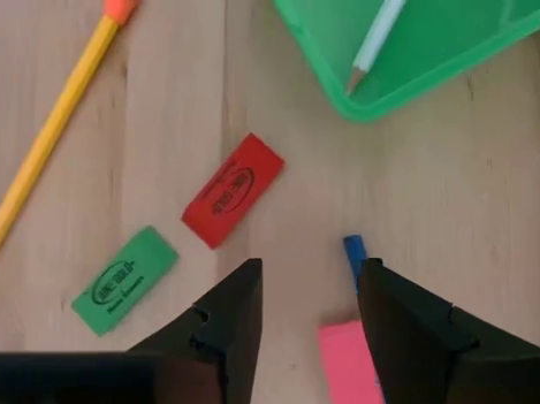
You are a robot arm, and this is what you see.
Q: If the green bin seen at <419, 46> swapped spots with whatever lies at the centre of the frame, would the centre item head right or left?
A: right
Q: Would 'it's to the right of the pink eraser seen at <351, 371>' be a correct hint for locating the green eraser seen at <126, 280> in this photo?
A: no
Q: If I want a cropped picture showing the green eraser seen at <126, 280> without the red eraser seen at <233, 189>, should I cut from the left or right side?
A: right
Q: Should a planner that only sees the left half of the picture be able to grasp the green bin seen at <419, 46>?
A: no
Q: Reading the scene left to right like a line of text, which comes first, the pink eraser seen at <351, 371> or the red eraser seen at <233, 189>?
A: the red eraser
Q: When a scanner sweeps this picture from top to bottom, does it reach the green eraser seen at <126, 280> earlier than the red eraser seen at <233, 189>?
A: no
